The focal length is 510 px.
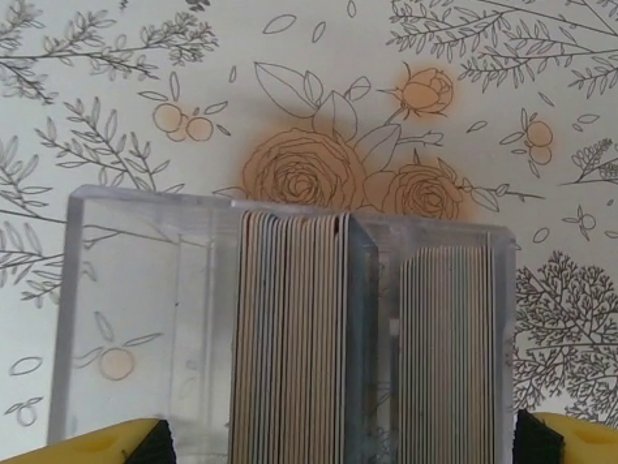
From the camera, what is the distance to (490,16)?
7.39 inches

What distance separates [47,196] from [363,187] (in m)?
0.10

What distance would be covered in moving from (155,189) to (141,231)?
0.01 meters

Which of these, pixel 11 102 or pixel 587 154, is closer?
pixel 11 102

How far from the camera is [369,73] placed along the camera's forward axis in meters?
0.18

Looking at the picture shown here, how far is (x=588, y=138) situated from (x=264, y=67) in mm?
122

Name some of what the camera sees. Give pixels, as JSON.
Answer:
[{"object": "clear tray", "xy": [127, 312]}]

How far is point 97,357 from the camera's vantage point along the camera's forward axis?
15.2cm

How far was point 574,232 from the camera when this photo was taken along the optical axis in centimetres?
17.8

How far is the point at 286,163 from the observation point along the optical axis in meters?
0.17

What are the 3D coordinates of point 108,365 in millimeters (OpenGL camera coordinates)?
(-59, -40, -152)

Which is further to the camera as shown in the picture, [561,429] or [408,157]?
[408,157]

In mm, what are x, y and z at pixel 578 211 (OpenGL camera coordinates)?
(98, 7, -180)

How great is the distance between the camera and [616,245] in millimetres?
180

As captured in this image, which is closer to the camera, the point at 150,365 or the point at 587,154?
the point at 150,365

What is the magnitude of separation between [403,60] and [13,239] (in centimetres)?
13.9

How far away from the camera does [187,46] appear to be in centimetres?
17.1

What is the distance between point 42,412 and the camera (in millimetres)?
148
